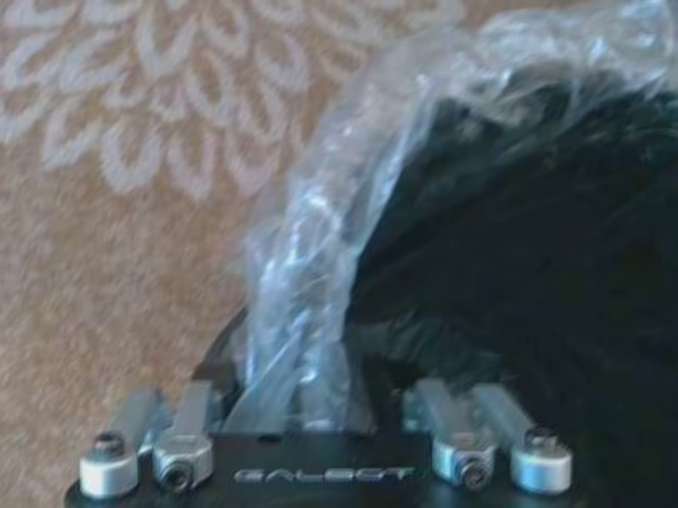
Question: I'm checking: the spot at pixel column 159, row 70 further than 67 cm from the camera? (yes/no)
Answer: no

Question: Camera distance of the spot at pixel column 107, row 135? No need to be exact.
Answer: approximately 43 cm

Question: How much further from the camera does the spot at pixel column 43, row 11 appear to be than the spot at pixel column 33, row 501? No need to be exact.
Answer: approximately 9 cm

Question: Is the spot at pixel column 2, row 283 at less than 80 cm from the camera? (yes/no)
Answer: yes

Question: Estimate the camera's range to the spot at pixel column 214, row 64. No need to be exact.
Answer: approximately 47 cm

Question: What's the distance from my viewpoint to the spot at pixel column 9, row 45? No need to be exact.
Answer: approximately 43 cm

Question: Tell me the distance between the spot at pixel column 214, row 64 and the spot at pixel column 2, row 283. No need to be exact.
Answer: approximately 22 cm

